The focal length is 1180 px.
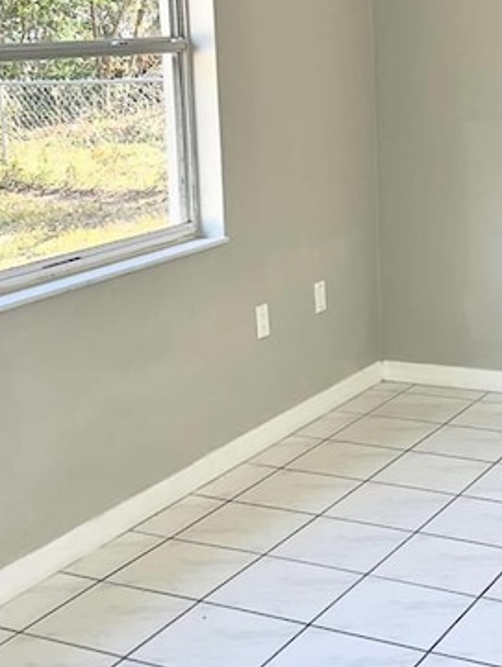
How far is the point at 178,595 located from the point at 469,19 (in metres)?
2.40

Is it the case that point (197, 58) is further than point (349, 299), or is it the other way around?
point (349, 299)

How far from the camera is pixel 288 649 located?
9.17 ft

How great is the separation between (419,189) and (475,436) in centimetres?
103

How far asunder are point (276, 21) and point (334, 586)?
190 centimetres

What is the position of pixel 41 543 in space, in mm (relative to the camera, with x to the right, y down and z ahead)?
(-549, 548, 3246)

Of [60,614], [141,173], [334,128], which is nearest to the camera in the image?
[60,614]

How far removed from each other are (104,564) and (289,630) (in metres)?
0.66

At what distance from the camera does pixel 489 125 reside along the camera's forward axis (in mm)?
4353

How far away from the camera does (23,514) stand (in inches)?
125

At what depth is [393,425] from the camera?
428 cm

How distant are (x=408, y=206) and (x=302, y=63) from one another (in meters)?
0.81

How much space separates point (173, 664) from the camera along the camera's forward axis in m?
2.76

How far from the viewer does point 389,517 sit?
11.4ft

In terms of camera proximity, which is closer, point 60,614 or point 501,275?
point 60,614

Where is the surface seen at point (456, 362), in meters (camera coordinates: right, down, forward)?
(0.81, 0.11, 4.66)

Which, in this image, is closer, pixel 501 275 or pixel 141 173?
pixel 141 173

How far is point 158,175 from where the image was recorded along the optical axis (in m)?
3.70

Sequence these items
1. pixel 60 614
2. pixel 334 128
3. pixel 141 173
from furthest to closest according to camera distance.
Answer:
pixel 334 128
pixel 141 173
pixel 60 614

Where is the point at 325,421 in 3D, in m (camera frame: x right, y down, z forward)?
(0.27, 0.32, 4.37)

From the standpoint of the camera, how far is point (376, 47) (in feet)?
14.8

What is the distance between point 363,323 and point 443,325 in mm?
315

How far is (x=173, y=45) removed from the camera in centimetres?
362
